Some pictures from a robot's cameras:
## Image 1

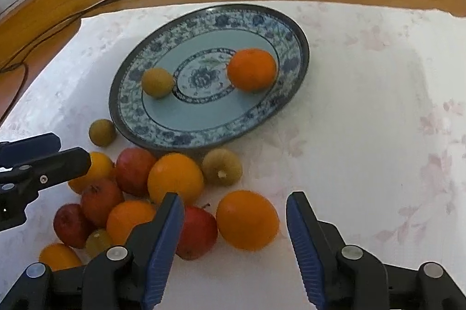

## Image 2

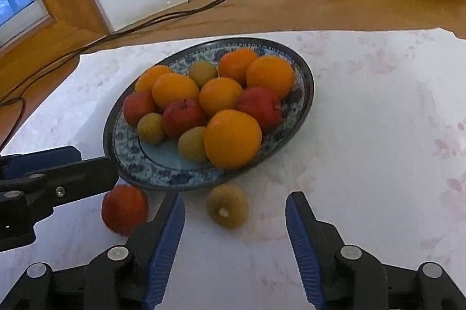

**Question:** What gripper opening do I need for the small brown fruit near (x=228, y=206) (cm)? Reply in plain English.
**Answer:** The estimated width of the small brown fruit near (x=228, y=206) is 2.2 cm.

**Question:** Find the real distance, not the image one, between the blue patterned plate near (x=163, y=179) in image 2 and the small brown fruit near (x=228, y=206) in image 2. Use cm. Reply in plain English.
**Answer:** The blue patterned plate near (x=163, y=179) in image 2 and the small brown fruit near (x=228, y=206) in image 2 sit about 5.8 cm from each other.

